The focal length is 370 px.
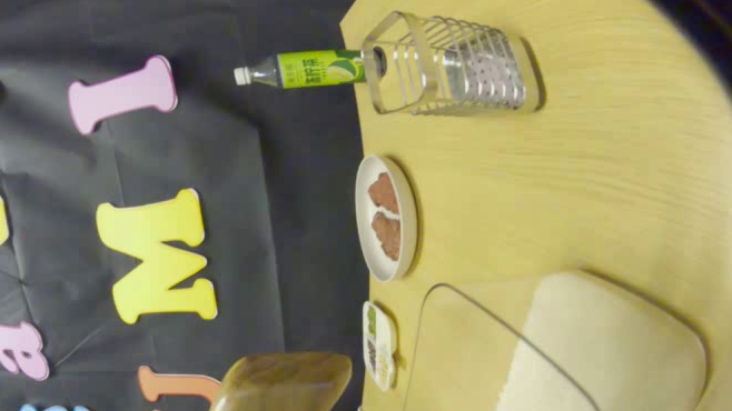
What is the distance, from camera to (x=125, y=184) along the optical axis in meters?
0.704

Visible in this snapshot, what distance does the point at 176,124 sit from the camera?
71.2cm

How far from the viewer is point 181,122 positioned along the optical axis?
71.5 centimetres

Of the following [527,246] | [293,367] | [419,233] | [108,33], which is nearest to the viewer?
[293,367]

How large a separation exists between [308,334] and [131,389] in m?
0.509

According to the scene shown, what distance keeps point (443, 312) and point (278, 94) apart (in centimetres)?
59.7

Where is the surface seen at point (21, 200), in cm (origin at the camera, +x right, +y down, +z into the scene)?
(-89.5, -8.1, 63.3)

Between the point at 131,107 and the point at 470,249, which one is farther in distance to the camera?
the point at 131,107

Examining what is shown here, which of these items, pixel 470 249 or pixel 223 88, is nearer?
pixel 470 249

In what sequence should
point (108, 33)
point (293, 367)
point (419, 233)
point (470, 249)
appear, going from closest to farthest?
point (293, 367), point (470, 249), point (419, 233), point (108, 33)

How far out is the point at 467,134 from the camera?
1.271 feet

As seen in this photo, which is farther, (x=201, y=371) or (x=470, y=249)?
(x=201, y=371)

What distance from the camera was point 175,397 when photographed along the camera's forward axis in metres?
0.683

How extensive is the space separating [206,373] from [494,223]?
76.2 cm

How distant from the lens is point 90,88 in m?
0.644

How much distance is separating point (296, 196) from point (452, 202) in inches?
17.18

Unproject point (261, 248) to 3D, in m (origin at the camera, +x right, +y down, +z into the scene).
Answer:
(-0.235, 0.109, 0.781)

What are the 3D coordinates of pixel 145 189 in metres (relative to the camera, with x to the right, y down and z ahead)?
(-0.498, -0.063, 0.715)

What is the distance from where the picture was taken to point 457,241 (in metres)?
0.436

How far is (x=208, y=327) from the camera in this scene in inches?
29.12

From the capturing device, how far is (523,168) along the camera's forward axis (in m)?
0.305

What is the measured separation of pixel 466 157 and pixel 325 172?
0.451 meters

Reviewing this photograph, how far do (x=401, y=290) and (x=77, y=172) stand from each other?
0.815 meters
